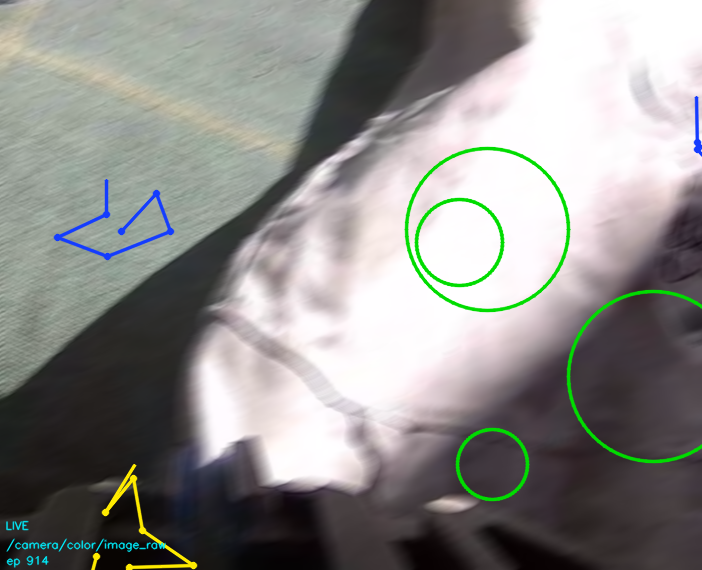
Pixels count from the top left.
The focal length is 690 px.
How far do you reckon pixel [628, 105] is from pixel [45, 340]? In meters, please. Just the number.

0.315

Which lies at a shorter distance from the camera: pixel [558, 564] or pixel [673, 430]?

pixel [558, 564]

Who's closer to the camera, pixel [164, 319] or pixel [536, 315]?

pixel [164, 319]

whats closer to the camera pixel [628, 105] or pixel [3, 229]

pixel [3, 229]

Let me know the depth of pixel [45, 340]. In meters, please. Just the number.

0.204

